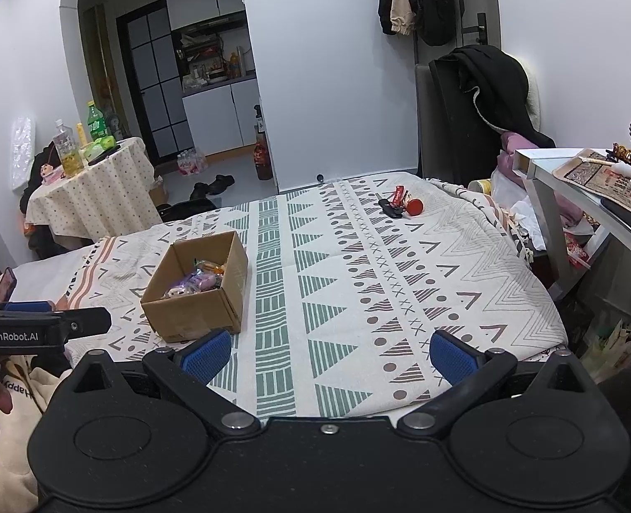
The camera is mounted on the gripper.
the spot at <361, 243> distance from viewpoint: 68.1 centimeters
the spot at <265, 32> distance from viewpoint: 136.1 centimeters
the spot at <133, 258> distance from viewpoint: 79.9 centimeters
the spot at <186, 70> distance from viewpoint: 274.5 centimeters
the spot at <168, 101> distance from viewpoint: 296.3 centimeters
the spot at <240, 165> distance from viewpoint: 270.6 centimeters
